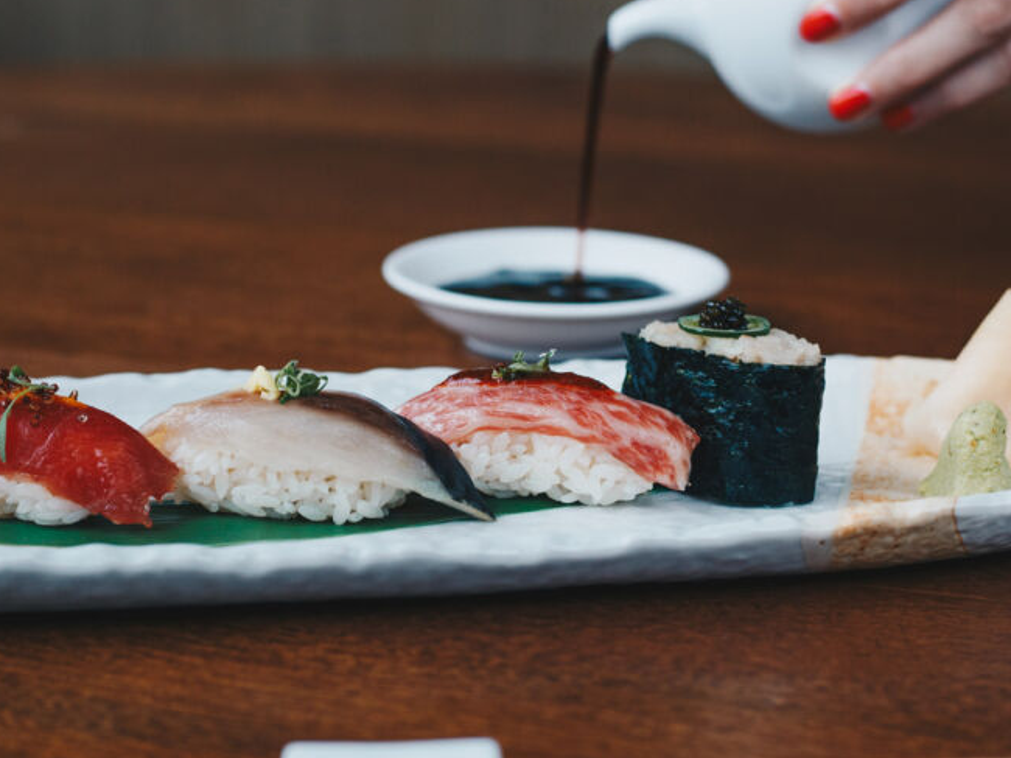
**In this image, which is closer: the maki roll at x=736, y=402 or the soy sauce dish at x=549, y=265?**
maki roll

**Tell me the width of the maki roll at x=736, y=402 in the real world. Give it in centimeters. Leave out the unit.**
4.1

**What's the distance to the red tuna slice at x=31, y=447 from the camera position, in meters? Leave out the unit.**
0.479

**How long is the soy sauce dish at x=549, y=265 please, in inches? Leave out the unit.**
3.6

